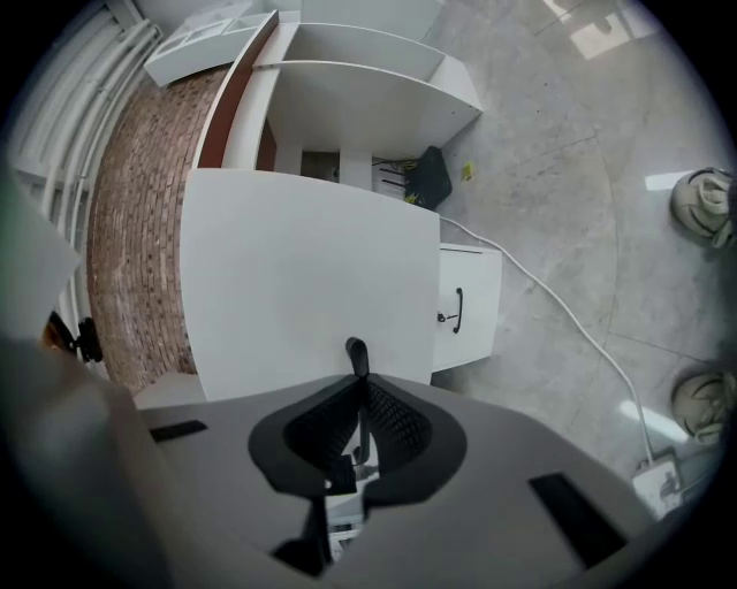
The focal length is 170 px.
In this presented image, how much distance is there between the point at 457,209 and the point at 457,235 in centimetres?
10.1

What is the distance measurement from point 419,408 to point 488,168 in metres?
0.683

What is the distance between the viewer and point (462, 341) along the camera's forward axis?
1.427ft

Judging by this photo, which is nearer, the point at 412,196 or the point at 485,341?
the point at 485,341

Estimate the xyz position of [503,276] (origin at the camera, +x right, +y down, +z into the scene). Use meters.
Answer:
(0.403, -0.042, 0.435)

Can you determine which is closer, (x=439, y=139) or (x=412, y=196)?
(x=439, y=139)

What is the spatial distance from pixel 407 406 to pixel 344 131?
0.853m

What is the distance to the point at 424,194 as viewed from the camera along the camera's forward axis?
0.740 m

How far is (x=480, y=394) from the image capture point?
1.613 ft

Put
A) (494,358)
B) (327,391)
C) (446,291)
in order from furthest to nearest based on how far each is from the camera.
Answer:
1. (494,358)
2. (446,291)
3. (327,391)

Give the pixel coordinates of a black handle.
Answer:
(359,354)

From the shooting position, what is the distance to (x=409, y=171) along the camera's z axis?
2.617 ft

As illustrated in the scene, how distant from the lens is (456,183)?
58.4cm

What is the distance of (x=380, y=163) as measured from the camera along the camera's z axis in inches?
29.31

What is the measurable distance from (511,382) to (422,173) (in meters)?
0.910

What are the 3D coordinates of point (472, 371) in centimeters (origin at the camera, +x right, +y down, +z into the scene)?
(38.3, 28.9, 54.1)

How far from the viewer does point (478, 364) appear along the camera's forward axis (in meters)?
0.519

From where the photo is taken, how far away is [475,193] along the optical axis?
0.505 m
